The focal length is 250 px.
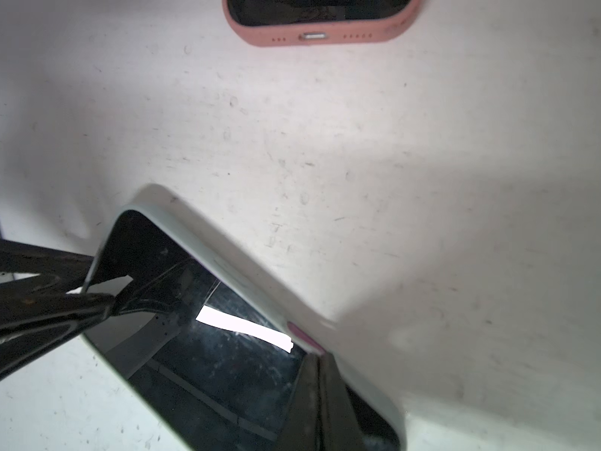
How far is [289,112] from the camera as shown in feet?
0.329

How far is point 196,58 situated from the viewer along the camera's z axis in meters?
0.109

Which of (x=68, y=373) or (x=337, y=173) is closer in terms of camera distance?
(x=337, y=173)

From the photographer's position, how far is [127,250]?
0.117 meters

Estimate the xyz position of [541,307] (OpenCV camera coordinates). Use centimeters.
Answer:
(8.4, 2.6, 8.2)

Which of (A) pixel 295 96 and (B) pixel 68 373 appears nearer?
(A) pixel 295 96

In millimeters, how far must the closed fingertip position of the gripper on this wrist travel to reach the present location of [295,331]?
16

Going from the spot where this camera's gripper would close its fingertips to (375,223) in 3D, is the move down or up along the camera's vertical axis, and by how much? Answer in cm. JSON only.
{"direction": "up", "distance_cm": 5.0}

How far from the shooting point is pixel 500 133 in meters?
0.081

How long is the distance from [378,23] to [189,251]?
10.7cm

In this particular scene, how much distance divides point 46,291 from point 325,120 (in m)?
0.135

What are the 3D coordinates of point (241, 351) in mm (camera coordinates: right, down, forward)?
(-25, 50, 110)

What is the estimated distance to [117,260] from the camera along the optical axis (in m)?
0.119

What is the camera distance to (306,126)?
3.88 inches

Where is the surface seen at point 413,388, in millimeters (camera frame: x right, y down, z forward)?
(45, 60, 97)

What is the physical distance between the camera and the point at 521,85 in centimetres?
7.8

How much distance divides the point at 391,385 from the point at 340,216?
0.066 metres

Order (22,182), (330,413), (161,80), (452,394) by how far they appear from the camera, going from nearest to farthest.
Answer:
(330,413) < (452,394) < (161,80) < (22,182)

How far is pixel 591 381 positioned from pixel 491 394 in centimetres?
3.1

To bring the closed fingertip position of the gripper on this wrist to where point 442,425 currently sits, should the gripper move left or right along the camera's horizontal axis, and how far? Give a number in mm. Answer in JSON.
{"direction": "right", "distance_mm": 49}

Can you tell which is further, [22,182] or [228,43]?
[22,182]

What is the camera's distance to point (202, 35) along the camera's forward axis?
0.353 ft

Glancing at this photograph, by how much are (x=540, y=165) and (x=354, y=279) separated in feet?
0.240

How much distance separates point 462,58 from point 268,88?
0.233 ft

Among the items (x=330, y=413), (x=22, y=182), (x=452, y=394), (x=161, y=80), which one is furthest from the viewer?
(x=22, y=182)

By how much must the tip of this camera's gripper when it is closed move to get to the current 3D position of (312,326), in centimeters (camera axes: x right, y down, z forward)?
(-0.1, -1.0, 1.1)

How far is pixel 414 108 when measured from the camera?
88 mm
